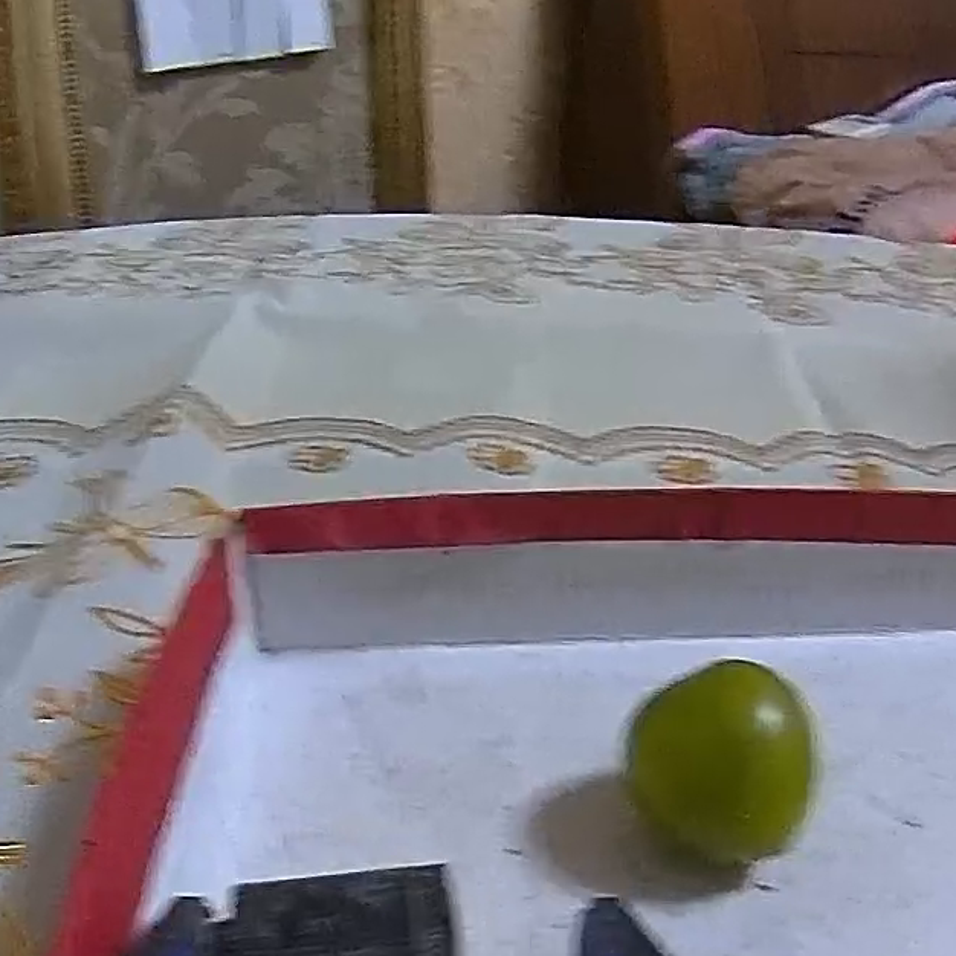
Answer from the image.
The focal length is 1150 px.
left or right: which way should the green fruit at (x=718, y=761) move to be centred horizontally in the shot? Left
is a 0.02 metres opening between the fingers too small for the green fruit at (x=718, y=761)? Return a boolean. True
